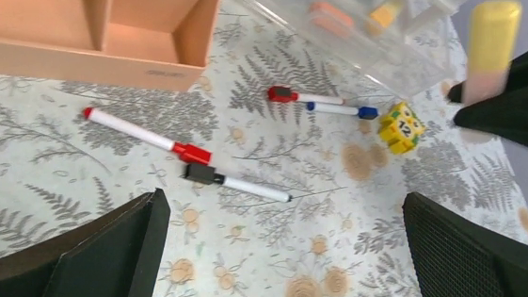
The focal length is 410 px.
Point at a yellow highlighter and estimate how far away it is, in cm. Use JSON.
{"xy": [497, 13], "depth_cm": 20.9}
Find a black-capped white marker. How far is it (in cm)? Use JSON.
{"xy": [200, 173], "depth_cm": 33.7}
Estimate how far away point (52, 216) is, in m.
0.274
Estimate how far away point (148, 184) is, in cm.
32.0
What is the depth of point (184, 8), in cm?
35.3
